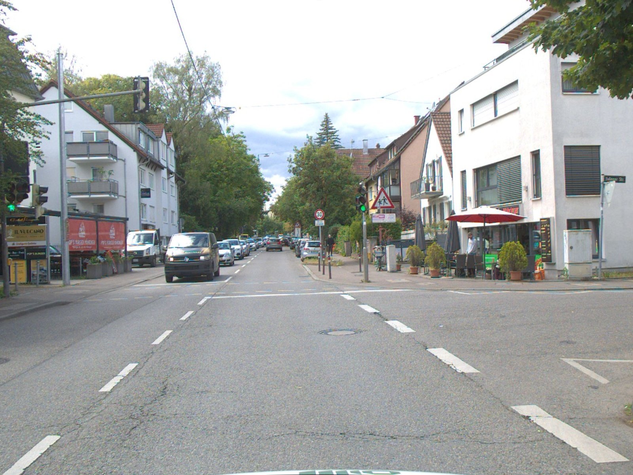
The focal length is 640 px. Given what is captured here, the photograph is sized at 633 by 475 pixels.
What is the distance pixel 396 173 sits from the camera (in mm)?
53815

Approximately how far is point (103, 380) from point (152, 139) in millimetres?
48594

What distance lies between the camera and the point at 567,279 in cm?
1986

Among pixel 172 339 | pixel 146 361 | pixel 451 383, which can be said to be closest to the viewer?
pixel 451 383

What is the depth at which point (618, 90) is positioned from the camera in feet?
28.7

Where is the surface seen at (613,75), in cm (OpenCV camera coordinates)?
(328, -170, 703)

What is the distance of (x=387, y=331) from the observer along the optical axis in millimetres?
10652

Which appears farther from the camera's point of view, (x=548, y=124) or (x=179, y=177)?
(x=179, y=177)

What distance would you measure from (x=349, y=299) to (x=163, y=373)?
9371 mm

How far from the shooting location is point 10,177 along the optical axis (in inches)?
669

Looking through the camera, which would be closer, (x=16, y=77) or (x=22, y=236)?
(x=16, y=77)

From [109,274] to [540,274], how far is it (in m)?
19.1

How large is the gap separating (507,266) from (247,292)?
8265 millimetres

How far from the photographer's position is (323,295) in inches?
717

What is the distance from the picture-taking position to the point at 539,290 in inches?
697

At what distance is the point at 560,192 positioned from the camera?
21.9 metres

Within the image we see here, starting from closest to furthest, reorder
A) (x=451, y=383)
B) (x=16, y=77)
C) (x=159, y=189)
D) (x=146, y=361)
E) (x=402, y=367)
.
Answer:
(x=451, y=383) < (x=402, y=367) < (x=146, y=361) < (x=16, y=77) < (x=159, y=189)

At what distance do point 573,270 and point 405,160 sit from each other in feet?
108

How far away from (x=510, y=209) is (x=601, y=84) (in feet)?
59.6

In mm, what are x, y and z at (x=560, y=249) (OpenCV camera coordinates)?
(8336, 399, 21886)

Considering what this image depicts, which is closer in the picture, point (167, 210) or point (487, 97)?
point (487, 97)

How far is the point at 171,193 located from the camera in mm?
60436

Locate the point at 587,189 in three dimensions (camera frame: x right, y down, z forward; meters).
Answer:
(9.43, -1.59, 22.22)
